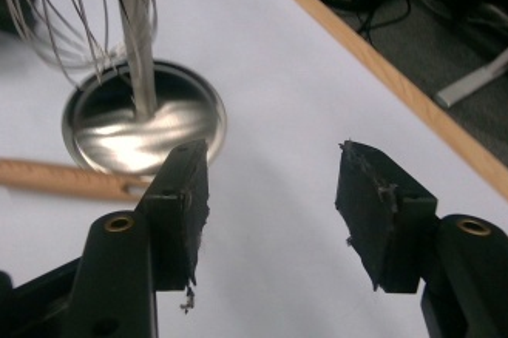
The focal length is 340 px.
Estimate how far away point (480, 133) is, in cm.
129.8
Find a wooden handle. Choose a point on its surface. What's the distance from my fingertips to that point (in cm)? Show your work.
Where the fingertips would meet: at (266, 172), depth ≈ 11.2 cm
Wooden handle: at (56, 179), depth ≈ 25.1 cm
Ahead = object depth - fingertip depth = 25.1 - 11.2 = 13.9 cm
Right of the fingertips ≈ -14.7 cm
Down from the fingertips ≈ 1.4 cm
Total distance = sqrt(ahead^2 + right^2 + down^2) = sqrt(13.9^2 + (-14.7)^2 + 1.4^2) = 20.3 cm
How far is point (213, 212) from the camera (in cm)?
28.2
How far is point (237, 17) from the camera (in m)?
0.41
